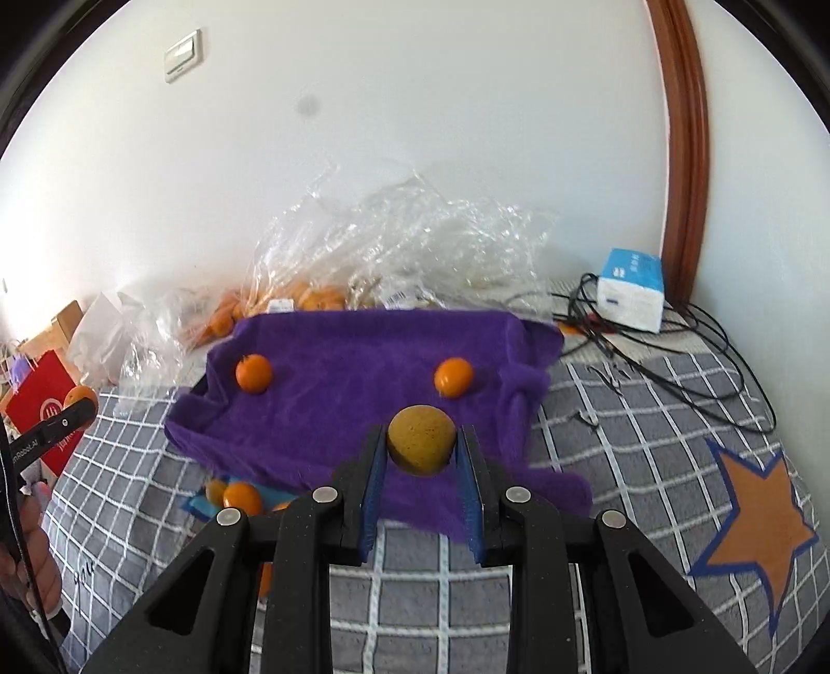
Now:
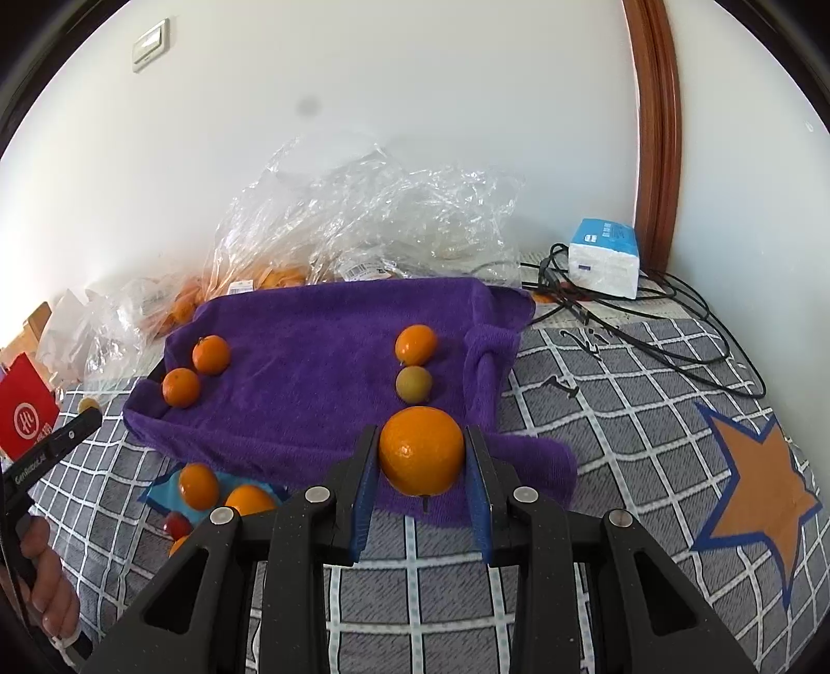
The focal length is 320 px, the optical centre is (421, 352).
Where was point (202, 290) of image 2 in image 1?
[240, 304]
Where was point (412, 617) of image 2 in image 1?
[441, 622]
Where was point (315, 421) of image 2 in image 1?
[358, 445]
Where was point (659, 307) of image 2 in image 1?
[681, 340]
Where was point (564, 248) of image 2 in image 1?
[593, 277]
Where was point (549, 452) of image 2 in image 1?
[568, 482]
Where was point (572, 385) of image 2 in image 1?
[594, 421]
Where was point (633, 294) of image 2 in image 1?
[657, 328]
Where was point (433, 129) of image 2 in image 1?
[470, 157]
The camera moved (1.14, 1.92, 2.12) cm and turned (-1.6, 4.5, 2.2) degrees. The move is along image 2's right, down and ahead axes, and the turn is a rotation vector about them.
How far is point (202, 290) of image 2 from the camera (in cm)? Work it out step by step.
Match in image 1: (240, 304)
Lens distortion: too large to triangulate
Estimated depth ~ 40.5 cm
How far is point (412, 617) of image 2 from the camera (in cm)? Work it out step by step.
Match in image 1: (441, 622)
Lens distortion: too large to triangulate
Estimated depth ~ 12.0 cm
